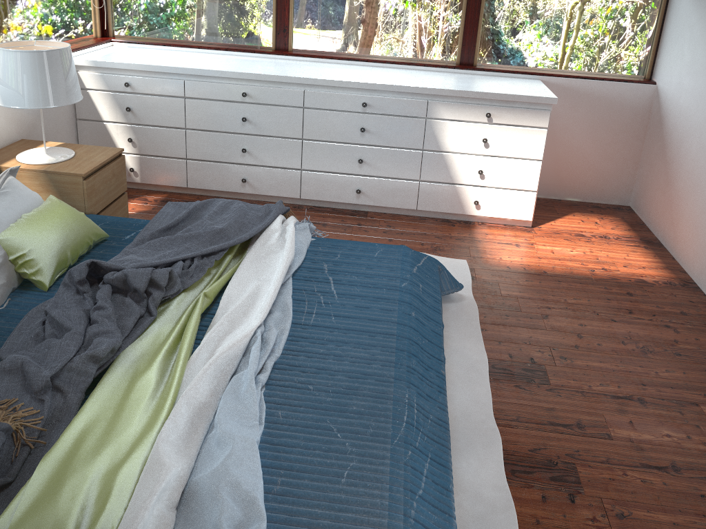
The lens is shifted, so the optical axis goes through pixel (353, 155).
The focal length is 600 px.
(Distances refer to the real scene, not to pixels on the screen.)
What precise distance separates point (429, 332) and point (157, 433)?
1120 millimetres

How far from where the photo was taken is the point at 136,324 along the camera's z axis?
2.06 metres

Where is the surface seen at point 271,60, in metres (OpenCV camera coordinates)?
(-0.57, -0.68, 4.27)

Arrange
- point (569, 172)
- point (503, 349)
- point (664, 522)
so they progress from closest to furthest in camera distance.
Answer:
point (664, 522) → point (503, 349) → point (569, 172)

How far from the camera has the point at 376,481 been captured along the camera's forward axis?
5.27 feet

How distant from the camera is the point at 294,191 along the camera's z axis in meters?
4.01

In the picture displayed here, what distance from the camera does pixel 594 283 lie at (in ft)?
10.8

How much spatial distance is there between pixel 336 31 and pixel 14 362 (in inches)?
124

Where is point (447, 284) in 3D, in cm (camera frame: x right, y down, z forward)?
(47, 64, 298)

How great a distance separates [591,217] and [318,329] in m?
2.65

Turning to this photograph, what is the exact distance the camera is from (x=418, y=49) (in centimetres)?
435

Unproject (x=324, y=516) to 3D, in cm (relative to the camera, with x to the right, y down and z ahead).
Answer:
(-7, 90, 150)

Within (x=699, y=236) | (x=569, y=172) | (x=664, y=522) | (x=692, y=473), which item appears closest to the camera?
(x=664, y=522)

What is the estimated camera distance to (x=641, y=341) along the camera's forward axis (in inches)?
111

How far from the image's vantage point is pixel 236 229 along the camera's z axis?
269 centimetres

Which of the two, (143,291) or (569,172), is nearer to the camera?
(143,291)

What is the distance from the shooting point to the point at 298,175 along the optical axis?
3976mm

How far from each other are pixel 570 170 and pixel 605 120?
1.42ft

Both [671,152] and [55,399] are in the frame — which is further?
[671,152]

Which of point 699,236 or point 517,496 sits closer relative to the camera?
point 517,496

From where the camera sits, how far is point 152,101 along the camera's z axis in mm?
3919

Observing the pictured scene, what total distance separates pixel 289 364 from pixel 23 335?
879mm

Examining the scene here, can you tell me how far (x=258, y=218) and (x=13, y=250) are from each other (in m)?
1.01
